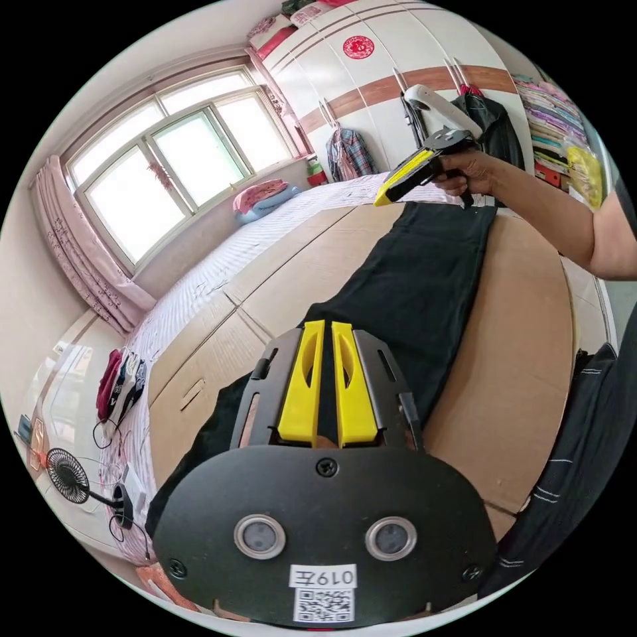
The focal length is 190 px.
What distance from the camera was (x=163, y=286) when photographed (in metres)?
2.34

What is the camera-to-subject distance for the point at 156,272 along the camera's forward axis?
2208 mm

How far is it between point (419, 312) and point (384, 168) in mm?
3061

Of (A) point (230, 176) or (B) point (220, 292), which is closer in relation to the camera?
(B) point (220, 292)

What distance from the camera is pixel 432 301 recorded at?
15.04 inches

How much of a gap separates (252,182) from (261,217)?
1.16 metres

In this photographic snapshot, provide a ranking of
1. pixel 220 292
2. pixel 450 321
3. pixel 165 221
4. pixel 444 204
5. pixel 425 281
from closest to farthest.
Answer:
pixel 450 321
pixel 425 281
pixel 444 204
pixel 220 292
pixel 165 221

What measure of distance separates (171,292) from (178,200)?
169.6 centimetres

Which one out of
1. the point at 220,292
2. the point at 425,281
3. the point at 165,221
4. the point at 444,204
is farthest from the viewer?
the point at 165,221

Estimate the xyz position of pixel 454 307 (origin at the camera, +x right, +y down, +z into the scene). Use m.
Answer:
(0.295, -0.036, 0.346)

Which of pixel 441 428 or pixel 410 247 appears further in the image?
pixel 410 247

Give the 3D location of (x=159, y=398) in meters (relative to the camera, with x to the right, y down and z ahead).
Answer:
(-0.734, 0.340, 0.623)

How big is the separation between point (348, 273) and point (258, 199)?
2.54 metres

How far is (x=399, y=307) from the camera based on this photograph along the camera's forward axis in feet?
1.36

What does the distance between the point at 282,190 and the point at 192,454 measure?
3073mm

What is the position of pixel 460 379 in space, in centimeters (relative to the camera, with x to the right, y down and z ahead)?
(25.7, 10.0, 27.5)

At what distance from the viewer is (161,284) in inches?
91.06

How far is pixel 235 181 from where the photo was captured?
264.3 cm

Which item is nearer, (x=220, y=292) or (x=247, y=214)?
(x=220, y=292)

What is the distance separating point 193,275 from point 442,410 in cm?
252.1

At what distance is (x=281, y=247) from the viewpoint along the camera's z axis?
1034 millimetres

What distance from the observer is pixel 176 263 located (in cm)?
237.8

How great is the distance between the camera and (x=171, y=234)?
7.181 ft
